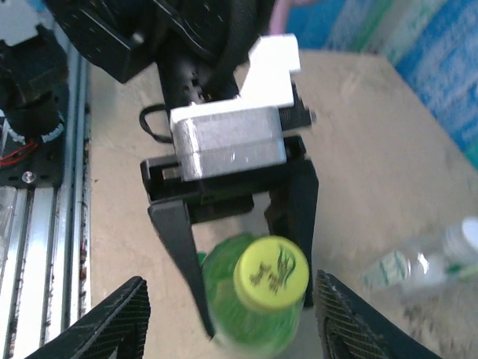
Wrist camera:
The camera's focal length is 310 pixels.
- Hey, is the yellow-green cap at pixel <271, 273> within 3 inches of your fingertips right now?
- yes
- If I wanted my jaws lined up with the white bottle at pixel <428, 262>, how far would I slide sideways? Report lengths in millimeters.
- 203 millimeters right
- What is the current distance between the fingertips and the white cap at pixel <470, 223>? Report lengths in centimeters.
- 29.7 centimeters
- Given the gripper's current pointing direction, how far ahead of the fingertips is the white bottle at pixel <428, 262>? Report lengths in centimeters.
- 17.4 centimeters
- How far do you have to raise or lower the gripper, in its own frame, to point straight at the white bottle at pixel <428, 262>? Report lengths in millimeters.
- 142 millimeters down
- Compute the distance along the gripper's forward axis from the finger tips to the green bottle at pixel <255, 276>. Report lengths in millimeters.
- 25 millimeters
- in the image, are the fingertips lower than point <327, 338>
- no
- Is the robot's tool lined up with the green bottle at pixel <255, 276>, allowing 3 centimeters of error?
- yes
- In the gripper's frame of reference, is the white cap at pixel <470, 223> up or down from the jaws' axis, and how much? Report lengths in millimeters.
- 91 millimeters down
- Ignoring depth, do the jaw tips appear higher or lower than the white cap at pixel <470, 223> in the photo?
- lower
